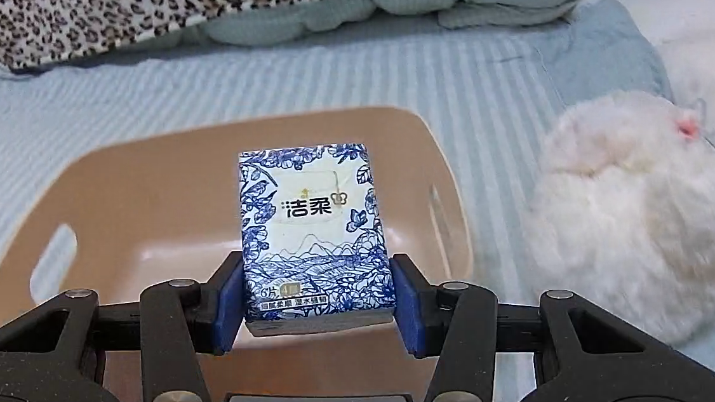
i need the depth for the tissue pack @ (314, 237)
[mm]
approx. 135 millimeters
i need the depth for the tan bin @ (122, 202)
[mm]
approx. 406 millimeters
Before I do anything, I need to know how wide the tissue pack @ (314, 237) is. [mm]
approx. 41 millimeters
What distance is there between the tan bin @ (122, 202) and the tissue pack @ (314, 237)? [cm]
approx. 32.4 centimeters
